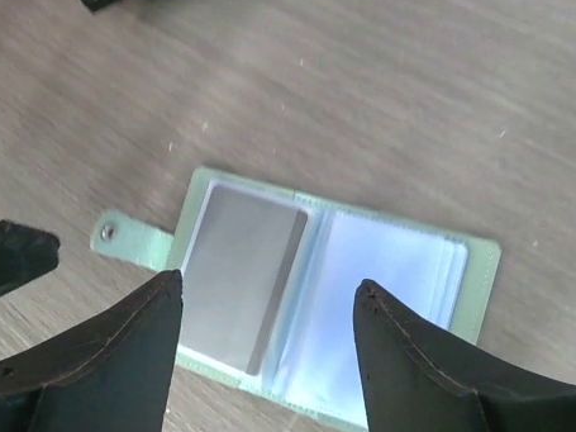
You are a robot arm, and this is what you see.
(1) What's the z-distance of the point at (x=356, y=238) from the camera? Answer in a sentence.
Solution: The camera is separated from the point at (x=356, y=238) by 24.3 cm.
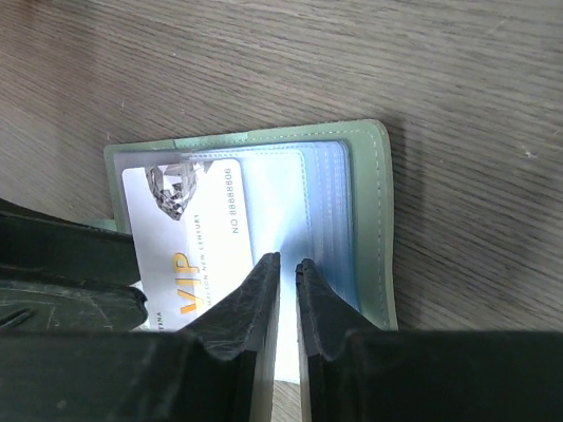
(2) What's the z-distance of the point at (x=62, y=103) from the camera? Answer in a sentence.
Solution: The camera is separated from the point at (x=62, y=103) by 23.6 cm.
